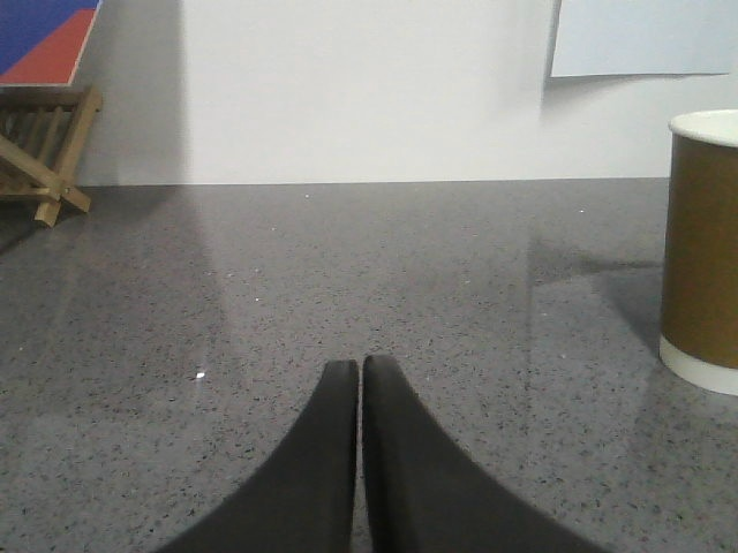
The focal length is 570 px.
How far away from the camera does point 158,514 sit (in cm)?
22.7

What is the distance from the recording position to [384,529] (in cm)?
8.1

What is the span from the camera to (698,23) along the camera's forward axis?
0.566 metres

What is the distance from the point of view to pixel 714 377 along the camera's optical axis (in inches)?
11.15

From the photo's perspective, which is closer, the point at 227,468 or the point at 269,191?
the point at 227,468

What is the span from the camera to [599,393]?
0.936 ft

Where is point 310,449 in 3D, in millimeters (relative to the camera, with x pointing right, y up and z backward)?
(-6, -28, -81)

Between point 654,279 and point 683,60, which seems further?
point 683,60

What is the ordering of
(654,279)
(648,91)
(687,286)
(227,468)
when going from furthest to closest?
(648,91)
(654,279)
(687,286)
(227,468)

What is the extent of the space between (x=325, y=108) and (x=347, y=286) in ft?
1.015

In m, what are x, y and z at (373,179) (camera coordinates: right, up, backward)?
(0.024, 0.087, -0.675)

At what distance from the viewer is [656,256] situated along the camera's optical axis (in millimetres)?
435

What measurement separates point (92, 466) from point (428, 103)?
50.8 cm

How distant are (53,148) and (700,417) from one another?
63.2cm

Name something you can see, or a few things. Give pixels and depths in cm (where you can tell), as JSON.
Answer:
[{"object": "wooden stand", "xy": [40, 151]}, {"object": "cup", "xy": [702, 255], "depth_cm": 27.5}]

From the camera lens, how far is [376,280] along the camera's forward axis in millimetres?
415

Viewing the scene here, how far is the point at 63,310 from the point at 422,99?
426 mm

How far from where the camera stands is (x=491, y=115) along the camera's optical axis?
2.086 ft
